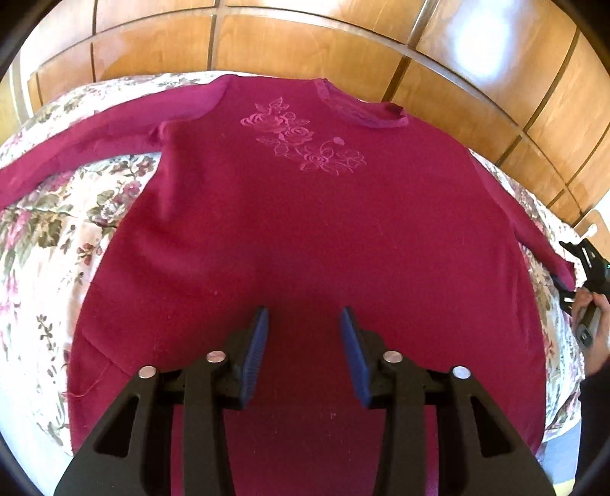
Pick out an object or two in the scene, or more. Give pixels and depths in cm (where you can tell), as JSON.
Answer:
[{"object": "floral bedspread", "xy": [50, 244]}, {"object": "wooden panelled wall", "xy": [305, 41]}, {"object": "magenta long-sleeved sweater", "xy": [289, 229], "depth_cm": 15.2}]

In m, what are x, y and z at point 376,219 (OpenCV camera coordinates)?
(0.057, -0.028, 0.178)

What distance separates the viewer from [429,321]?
143mm

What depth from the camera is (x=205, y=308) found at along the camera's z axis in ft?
0.38

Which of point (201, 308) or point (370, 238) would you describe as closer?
point (201, 308)

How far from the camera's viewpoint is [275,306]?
0.13 meters

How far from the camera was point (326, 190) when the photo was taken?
181 millimetres

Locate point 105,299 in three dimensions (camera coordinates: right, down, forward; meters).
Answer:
(-0.114, 0.026, 0.096)

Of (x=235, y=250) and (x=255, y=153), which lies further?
(x=255, y=153)

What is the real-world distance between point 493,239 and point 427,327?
0.561 feet

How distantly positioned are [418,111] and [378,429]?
0.57m

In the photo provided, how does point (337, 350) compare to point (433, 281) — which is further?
point (433, 281)

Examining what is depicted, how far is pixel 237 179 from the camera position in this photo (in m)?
0.16

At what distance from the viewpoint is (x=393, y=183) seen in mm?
208

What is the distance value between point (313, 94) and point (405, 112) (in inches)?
6.00

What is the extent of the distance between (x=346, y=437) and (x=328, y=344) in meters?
0.06

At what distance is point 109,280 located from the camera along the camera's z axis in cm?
10.2

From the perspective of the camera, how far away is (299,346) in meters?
0.12
